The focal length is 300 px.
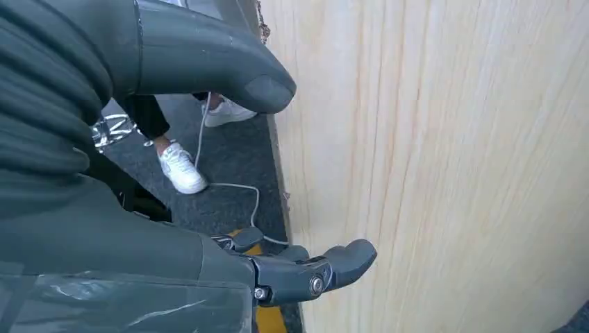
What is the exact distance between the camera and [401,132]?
0.565ft

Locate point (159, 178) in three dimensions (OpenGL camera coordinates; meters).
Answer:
(-0.463, -0.034, -1.023)

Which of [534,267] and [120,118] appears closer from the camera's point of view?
[534,267]

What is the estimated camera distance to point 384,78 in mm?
149

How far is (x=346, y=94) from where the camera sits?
0.479 ft

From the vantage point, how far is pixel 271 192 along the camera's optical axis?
3.106ft

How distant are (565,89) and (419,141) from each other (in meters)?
0.123

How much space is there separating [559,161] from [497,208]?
0.216 feet

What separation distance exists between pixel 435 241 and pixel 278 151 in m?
0.178

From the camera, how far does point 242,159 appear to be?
1.046 m

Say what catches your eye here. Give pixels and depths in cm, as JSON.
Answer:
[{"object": "pale wooden panel", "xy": [452, 167], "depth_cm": 20.7}]

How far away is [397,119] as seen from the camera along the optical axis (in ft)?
0.545

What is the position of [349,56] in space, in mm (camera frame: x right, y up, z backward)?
(25, 51, -136)

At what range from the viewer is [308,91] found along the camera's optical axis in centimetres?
13.7

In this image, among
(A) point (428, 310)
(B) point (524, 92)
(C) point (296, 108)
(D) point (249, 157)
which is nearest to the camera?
(C) point (296, 108)

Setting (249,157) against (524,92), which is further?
(249,157)

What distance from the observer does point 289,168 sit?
0.514ft
